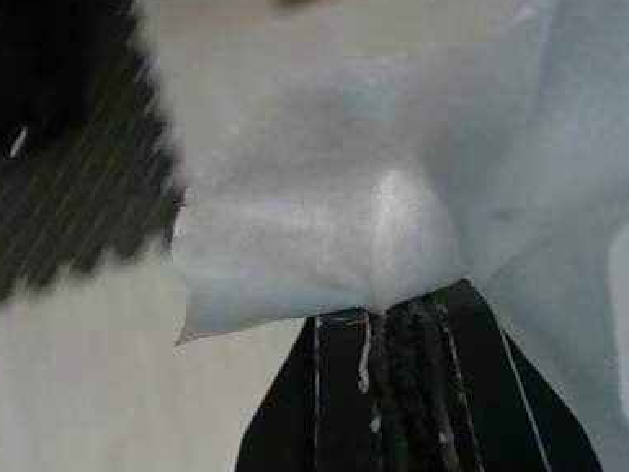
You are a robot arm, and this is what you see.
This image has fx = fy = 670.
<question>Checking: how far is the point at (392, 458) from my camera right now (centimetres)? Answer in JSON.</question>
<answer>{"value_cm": 6.5}</answer>
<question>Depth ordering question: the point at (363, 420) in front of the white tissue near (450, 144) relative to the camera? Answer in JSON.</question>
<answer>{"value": true}</answer>
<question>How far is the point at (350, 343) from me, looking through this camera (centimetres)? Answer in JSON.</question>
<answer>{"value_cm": 7.9}</answer>
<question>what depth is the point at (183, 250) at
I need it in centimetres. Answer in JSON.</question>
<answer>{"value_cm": 9.8}</answer>
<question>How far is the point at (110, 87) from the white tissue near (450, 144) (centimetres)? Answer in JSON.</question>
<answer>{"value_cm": 88.7}</answer>
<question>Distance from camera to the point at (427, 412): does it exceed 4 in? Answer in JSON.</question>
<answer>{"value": false}</answer>
